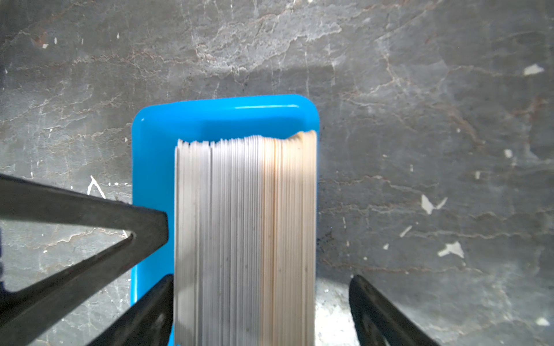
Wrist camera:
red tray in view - No.
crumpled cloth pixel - Crumpled cloth not found.
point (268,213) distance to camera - 7.6cm.
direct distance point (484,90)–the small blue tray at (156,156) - 17.4cm.
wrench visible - No.
